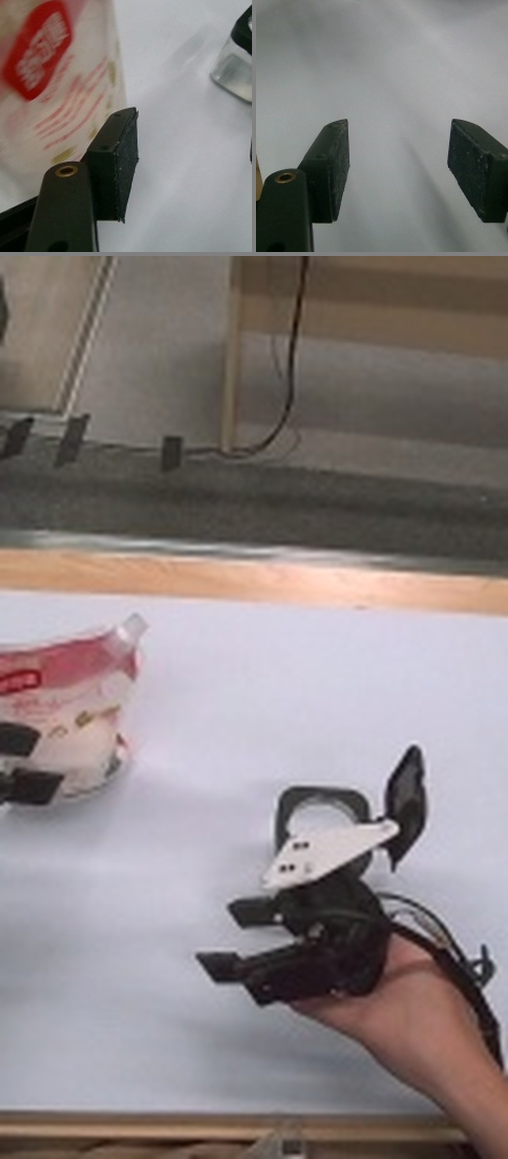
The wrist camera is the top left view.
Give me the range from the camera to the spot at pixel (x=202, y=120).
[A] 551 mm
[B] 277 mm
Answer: B
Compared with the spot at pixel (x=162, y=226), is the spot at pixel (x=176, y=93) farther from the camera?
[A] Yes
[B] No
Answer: A
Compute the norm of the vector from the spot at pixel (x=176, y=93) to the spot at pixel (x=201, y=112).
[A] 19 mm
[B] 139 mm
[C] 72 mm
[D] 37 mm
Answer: D
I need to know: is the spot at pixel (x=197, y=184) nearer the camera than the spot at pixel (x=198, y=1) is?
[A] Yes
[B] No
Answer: A
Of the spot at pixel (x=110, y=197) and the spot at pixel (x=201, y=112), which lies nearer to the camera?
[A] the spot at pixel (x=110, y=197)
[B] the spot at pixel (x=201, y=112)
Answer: A
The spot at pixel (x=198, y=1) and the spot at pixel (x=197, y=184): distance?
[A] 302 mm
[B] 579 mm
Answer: A
